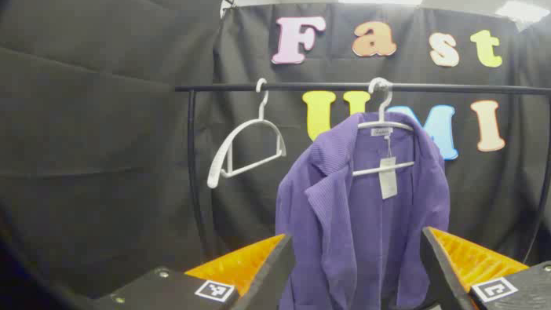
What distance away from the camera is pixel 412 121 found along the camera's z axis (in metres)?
0.453

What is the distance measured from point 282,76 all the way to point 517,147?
4.569ft

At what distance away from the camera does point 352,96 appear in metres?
1.184

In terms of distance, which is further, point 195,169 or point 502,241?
point 502,241

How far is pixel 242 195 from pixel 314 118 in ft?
1.889

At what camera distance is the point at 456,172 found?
3.315ft

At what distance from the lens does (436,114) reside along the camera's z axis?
1.032 meters

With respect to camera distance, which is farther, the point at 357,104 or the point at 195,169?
the point at 357,104

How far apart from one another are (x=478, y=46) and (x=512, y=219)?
47.88 inches

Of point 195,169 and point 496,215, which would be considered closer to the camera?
point 195,169

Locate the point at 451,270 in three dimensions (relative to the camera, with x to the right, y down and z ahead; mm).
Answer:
(72, 67, 83)

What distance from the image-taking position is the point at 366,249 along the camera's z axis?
1.622 feet

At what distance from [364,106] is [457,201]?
2.499ft

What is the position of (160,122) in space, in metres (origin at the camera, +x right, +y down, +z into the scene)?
(-0.536, -0.137, 1.057)

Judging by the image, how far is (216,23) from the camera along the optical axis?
134.7cm

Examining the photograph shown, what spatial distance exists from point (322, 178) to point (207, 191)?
3.149 ft

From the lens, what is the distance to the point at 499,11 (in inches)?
77.87

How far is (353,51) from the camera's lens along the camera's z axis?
46.92 inches

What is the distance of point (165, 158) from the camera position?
1.074 metres

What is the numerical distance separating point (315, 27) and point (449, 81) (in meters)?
0.839

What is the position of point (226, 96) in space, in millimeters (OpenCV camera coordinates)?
(-273, -339, 1294)
